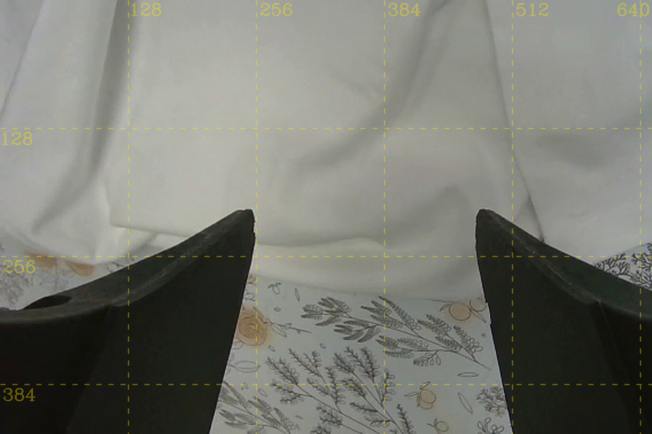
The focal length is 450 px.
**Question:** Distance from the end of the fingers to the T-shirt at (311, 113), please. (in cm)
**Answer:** 11.2 cm

